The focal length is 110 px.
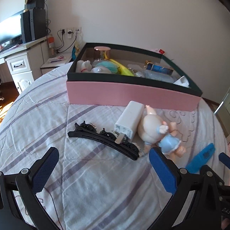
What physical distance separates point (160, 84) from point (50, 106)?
193mm

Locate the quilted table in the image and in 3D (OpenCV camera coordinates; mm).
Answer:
(38, 113), at (-127, -3, 150)

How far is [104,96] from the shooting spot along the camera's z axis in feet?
0.583

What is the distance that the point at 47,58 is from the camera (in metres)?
0.953

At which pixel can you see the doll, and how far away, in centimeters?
(155,131), 12.5 centimeters

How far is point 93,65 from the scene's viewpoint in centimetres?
22.3

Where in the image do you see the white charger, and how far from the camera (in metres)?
[129,122], 0.126 metres

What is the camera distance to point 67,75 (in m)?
0.144

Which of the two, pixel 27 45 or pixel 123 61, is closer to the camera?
pixel 123 61

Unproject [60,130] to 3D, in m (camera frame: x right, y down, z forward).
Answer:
(-0.076, 0.023, 0.139)

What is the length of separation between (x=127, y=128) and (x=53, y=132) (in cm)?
10.2

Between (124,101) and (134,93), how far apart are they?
22mm

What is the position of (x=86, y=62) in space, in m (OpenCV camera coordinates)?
(-0.052, -0.100, 0.184)

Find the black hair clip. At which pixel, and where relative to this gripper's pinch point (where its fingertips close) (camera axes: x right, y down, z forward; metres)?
(104, 141), offset (0.002, -0.004, 0.000)

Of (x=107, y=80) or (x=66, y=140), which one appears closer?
(x=66, y=140)

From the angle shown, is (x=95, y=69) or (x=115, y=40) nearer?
(x=95, y=69)

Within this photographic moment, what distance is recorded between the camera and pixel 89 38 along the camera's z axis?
1.034 meters

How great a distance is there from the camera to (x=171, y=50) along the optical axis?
1.188 m

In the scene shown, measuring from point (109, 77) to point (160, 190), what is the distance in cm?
17.2

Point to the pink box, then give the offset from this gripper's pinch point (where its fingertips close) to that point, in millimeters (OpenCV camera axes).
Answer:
(132,94), offset (44, -70, 51)

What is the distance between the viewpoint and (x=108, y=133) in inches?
5.27

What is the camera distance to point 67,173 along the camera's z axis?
10.4 centimetres
